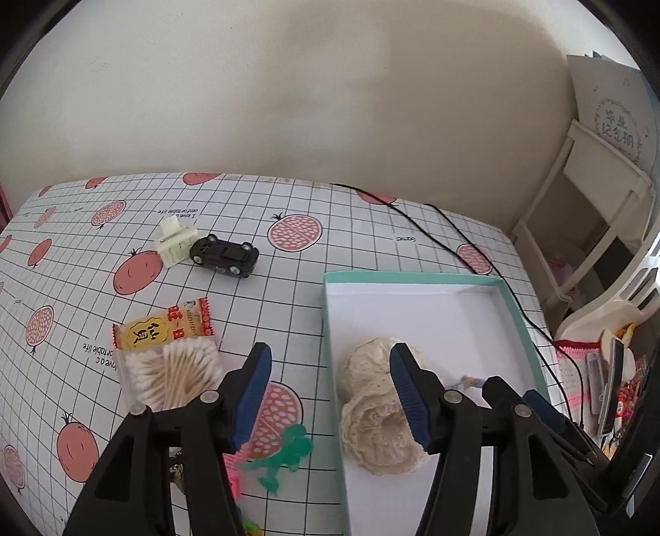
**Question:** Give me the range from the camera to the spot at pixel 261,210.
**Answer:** 32 cm.

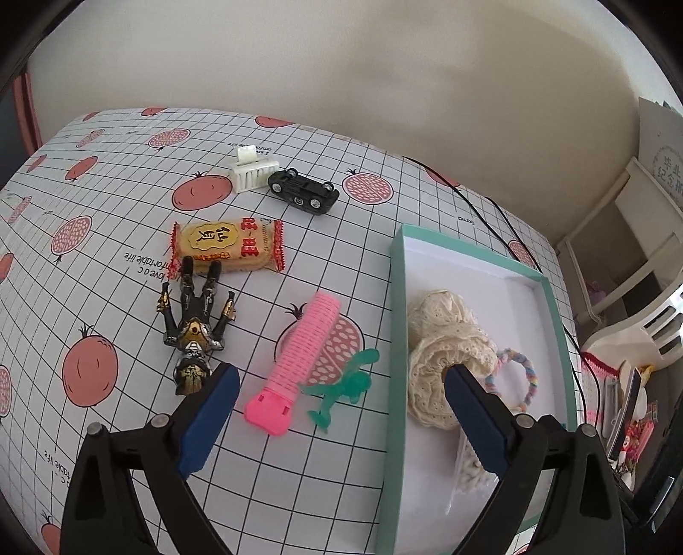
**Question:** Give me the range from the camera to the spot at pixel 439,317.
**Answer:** 19 cm.

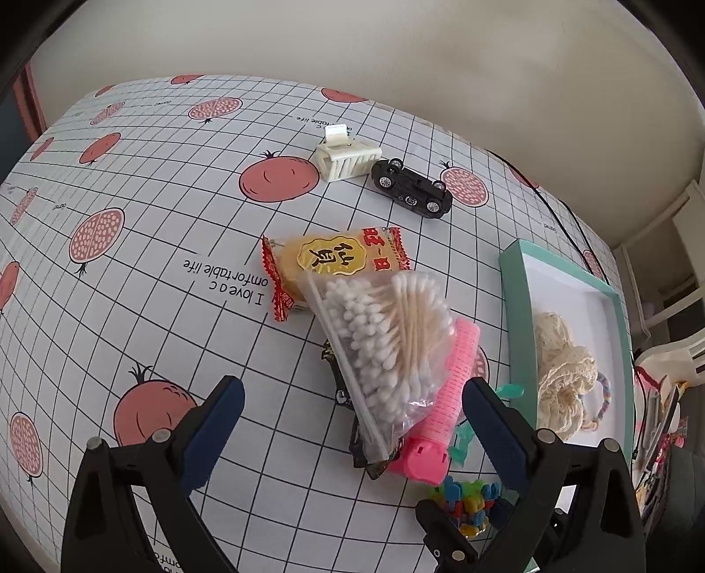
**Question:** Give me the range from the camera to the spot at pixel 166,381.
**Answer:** 14 cm.

